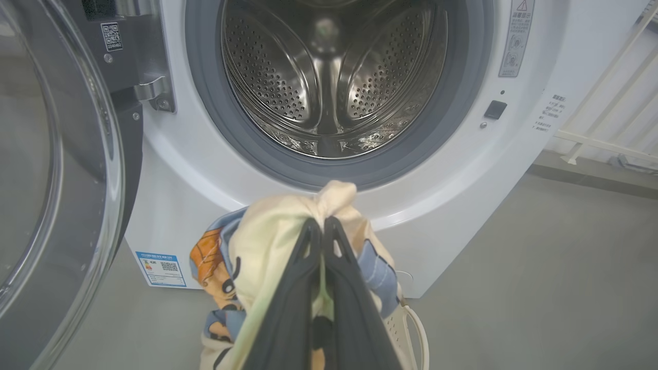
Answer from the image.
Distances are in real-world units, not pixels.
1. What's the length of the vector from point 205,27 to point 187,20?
I get 0.016 meters.
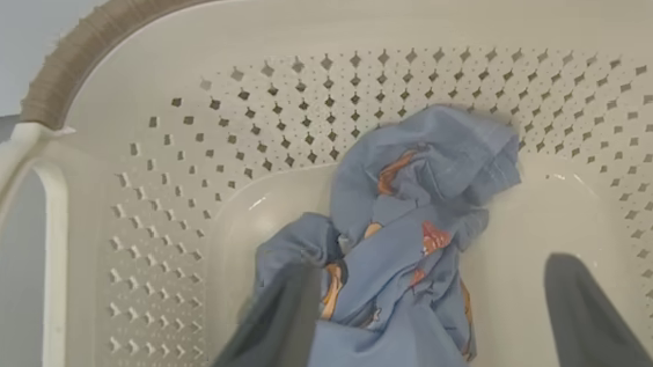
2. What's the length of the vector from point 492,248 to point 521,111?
I get 0.080 meters.
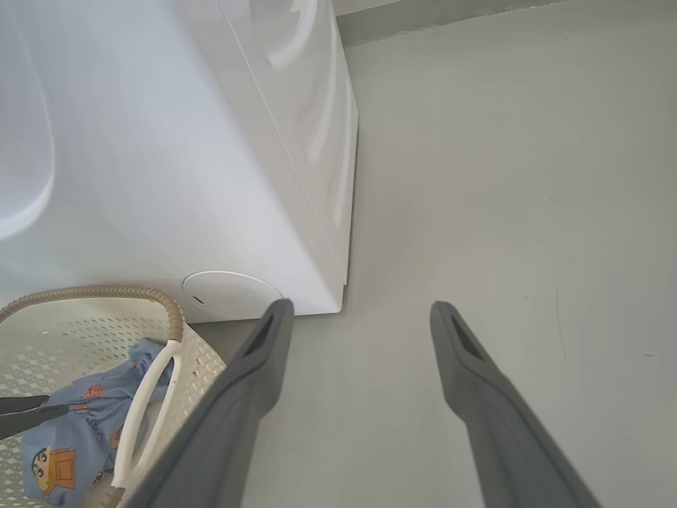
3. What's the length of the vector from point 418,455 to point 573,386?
I get 0.152 meters.
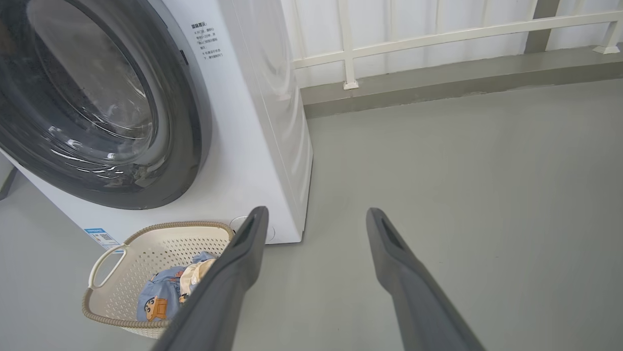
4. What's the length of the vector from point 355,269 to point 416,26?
I get 1.009 meters.
